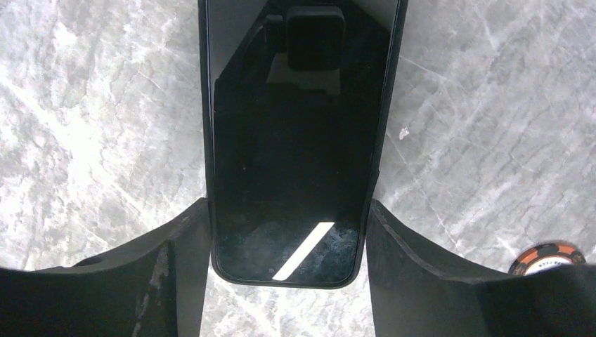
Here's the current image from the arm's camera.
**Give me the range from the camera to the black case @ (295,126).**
~12 centimetres

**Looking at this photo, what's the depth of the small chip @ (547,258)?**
~16 centimetres

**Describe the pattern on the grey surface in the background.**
mottled, with pale marbled streaks

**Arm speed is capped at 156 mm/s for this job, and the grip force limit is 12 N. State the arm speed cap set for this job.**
The arm speed is capped at 156 mm/s.

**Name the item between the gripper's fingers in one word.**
phone

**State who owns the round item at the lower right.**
can't tell from the photo

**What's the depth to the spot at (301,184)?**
~13 centimetres

